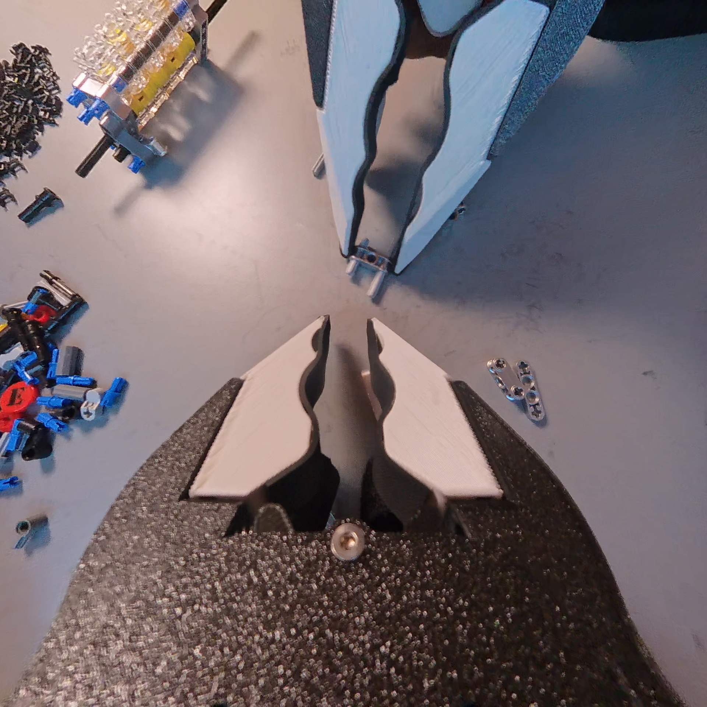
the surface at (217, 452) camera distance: 72 millimeters
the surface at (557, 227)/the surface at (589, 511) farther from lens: The surface at (557, 227)
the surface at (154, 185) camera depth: 182 millimeters
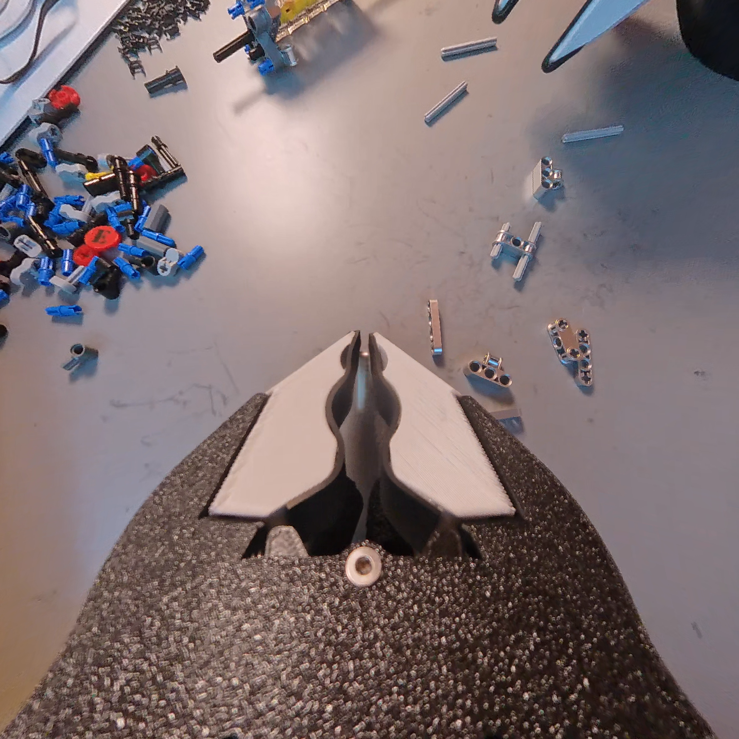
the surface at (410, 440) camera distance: 81 millimeters
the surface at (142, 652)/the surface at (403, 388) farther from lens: The surface at (403, 388)
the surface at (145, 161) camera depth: 177 millimeters
